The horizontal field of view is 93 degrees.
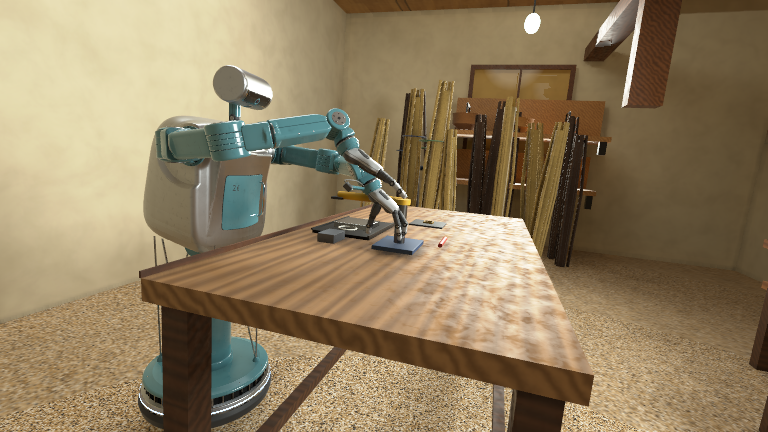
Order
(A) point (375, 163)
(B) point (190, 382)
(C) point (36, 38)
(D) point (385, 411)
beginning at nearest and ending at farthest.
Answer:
(B) point (190, 382)
(A) point (375, 163)
(D) point (385, 411)
(C) point (36, 38)

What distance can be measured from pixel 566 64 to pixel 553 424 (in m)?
5.68

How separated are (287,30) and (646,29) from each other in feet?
12.18

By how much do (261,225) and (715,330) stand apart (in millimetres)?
3447

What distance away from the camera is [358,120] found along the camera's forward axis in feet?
20.23

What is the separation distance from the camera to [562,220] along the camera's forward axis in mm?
4326

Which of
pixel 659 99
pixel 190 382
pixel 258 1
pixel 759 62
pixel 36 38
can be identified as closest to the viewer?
pixel 190 382

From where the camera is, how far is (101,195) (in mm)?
2610

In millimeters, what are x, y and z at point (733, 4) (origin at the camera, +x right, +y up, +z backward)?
(4318, 2613, -4549)

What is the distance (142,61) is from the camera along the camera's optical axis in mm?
2784

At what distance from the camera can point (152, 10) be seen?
281.2 cm

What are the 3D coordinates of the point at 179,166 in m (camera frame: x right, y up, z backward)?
(-0.641, 0.155, -1.155)

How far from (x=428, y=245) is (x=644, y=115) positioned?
520.0 centimetres

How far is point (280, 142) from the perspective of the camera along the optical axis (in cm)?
91.5

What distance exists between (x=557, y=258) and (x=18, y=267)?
4.79 metres

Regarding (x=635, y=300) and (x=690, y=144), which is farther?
(x=690, y=144)

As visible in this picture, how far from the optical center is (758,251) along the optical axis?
4503mm

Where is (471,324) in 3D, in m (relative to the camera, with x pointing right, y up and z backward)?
(0.158, -0.196, -0.667)

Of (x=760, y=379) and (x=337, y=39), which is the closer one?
(x=760, y=379)

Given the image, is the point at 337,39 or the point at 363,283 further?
the point at 337,39

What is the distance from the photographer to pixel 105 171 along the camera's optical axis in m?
2.62

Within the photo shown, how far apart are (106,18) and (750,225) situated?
7073 mm

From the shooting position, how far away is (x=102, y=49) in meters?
2.50
